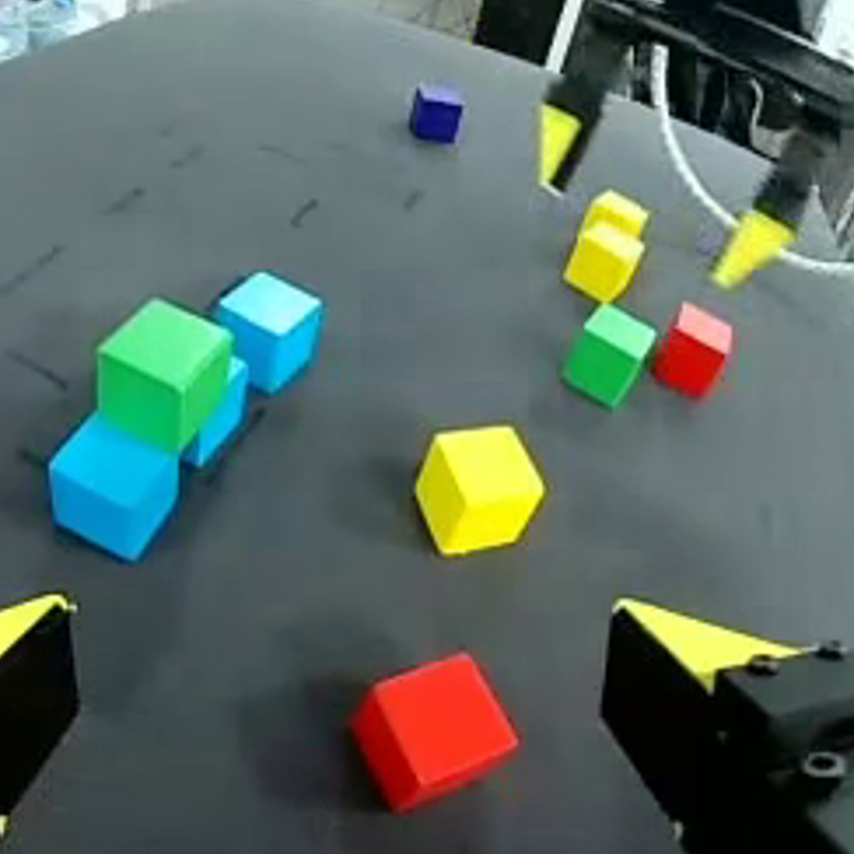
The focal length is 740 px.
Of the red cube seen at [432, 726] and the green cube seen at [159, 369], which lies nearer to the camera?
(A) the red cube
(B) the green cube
A
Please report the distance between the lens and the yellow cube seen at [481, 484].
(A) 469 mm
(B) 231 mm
B
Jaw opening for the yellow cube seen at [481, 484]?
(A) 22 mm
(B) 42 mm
B
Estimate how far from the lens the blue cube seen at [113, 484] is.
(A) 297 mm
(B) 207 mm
B
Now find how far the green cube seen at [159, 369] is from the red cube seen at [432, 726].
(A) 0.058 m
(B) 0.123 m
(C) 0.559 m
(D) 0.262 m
B
